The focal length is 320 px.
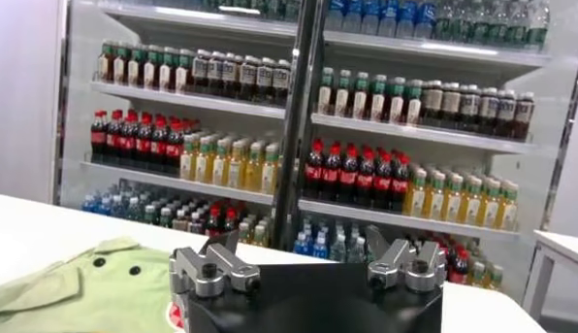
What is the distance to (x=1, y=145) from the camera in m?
2.17

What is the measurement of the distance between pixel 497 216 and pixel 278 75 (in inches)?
41.26

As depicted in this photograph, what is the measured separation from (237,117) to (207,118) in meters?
0.16

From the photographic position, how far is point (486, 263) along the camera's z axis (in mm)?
1312

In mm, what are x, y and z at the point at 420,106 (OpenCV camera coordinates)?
(528, -241, 1275)

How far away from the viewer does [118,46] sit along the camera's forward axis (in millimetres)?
1397

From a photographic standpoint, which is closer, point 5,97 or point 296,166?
point 296,166

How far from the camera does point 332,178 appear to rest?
1.32 metres

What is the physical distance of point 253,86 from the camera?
136.2cm

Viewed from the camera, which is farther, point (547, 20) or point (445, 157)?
point (445, 157)

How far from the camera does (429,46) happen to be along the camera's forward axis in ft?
4.18

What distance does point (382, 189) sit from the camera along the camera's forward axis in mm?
1296

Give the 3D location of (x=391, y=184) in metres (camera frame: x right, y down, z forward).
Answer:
(0.416, 0.075, 1.294)

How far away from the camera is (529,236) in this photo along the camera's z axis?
1.20 metres

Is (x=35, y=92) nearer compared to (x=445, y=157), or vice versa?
(x=445, y=157)

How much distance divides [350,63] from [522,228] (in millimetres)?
982

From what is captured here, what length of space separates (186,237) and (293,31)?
100.6 centimetres
